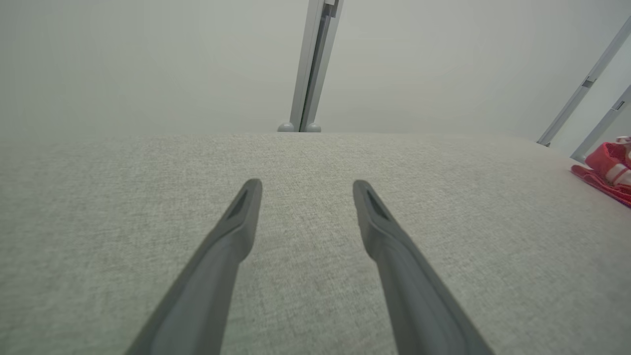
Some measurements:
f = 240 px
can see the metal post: Yes.
